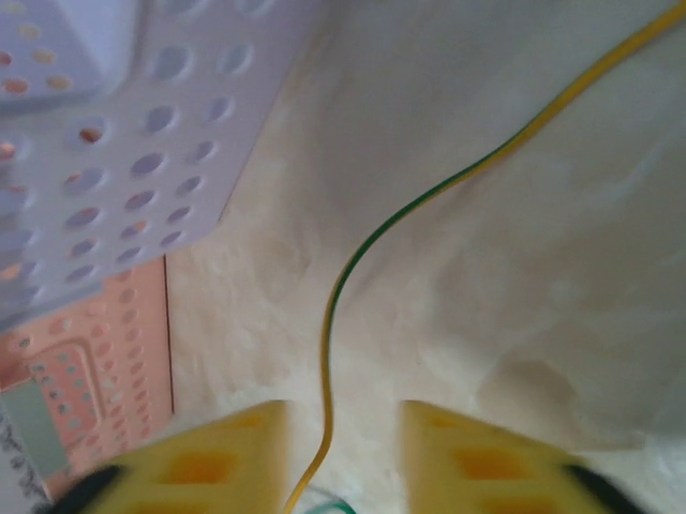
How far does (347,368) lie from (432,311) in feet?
0.15

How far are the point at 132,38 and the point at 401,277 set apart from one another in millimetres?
78

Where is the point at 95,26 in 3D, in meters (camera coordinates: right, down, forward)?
(-0.104, -0.099, 0.176)

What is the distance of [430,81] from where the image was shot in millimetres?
87

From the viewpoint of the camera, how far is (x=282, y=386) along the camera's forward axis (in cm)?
17.8

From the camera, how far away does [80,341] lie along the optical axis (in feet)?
0.64

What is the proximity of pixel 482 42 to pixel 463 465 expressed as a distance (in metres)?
0.08

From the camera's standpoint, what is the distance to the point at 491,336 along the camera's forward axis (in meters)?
0.10

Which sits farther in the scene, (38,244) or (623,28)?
(38,244)

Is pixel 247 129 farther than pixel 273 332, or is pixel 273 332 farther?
pixel 273 332

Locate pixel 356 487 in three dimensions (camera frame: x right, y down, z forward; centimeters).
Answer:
(0.5, 8.9, 16.5)

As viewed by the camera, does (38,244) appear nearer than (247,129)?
Yes

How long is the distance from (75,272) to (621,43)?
0.13 meters

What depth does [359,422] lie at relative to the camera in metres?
0.15

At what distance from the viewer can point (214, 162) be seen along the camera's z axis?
124 mm

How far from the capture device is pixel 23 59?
0.561 ft

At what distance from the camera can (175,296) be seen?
0.23 meters
